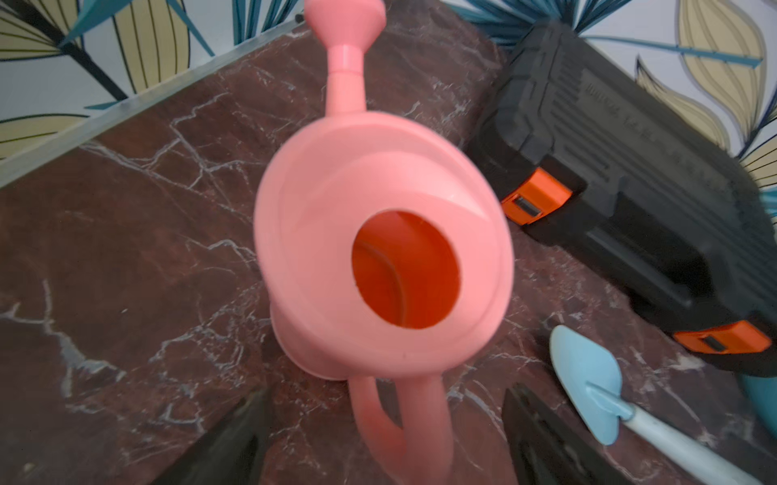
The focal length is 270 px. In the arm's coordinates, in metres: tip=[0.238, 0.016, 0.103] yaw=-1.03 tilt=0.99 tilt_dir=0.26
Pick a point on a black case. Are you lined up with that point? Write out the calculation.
Black case: pixel (662, 219)
Going straight down, the gripper lands at: (330, 391)
Gap right in the image ≈ 0.278 m
Gap up in the image ≈ 0.131 m
Image right, in the arm's axes = (cos(yaw), sin(yaw)) = (cos(-1.03), sin(-1.03)) = (0.515, -0.857)
Image up, in the arm's axes = (-sin(yaw), cos(yaw)) = (0.857, 0.515)
Move = gap right × image right + gap up × image up = 0.278 × (0.515, -0.857) + 0.131 × (0.857, 0.515) = (0.255, -0.171) m
Goal = tip + move = (0.238, 0.016) + (0.255, -0.171) = (0.493, -0.155) m
Length of the move = √(0.255² + (-0.171)²) = 0.307 m
Lined up (within 0.02 m)? 0.307 ≥ 0.02, so no
